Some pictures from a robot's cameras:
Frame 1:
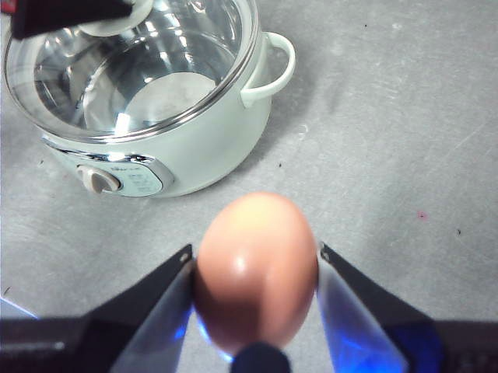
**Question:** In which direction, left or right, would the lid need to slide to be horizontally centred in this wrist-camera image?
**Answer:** Right

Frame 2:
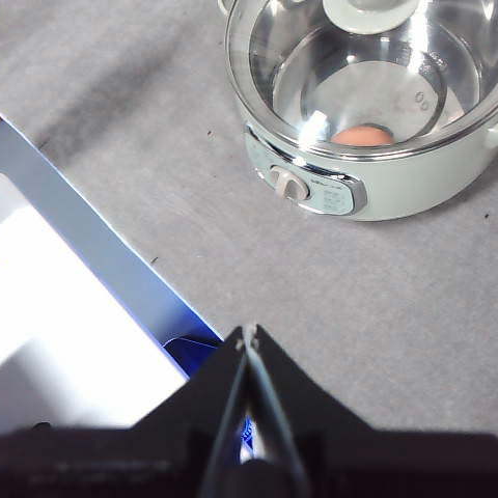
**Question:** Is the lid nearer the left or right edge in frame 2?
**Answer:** Right

